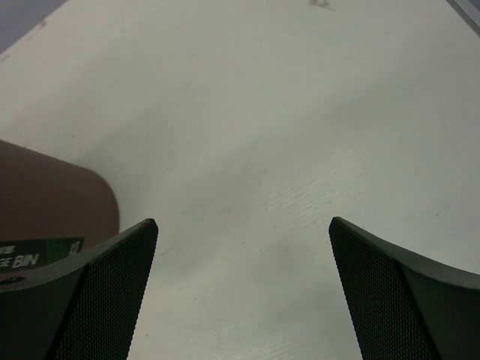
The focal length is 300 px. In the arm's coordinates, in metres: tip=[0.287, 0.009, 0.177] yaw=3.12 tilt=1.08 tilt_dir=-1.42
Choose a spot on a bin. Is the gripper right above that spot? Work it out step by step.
Bin: pixel (53, 195)
Where the gripper would land: (294, 229)
Error right in the picture ~ -0.210 m
Error up in the picture ~ 0.030 m
Picture right, in the arm's axes = (cos(yaw), sin(yaw)) = (cos(3.12), sin(3.12)) = (-1.000, 0.022)
Picture up, in the arm's axes = (-sin(yaw), cos(yaw)) = (-0.022, -1.000)
Move = error right * picture right + error up * picture up = -0.210 * (-1.000, 0.022) + 0.030 * (-0.022, -1.000) = (0.209, -0.035) m
Goal = tip + move = (0.287, 0.009) + (0.209, -0.035) = (0.496, -0.026) m
Distance to move = sqrt(0.209**2 + (-0.035)**2) = 0.212 m
Lined up (within 0.02 m)? 0.212 >= 0.02, so no
